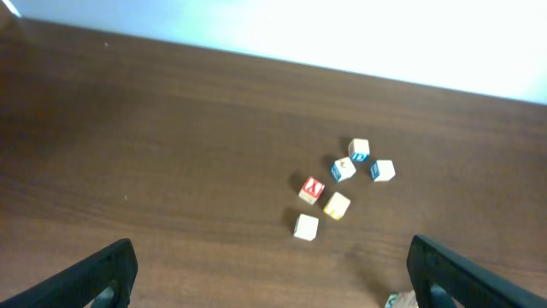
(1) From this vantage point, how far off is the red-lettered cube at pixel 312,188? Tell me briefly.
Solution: 47.1cm from the camera.
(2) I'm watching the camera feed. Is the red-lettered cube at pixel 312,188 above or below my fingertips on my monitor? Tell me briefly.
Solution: The red-lettered cube at pixel 312,188 appears above the fingertips in the picture.
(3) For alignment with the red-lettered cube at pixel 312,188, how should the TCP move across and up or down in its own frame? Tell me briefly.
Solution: Move the gripper 6.3cm to the right and 18.7cm down.
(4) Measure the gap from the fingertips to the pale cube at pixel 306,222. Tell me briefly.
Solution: 35.9cm from the fingertips.
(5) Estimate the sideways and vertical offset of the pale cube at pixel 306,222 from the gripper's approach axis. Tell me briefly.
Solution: Go 5.0cm to the right and 22.0cm down.
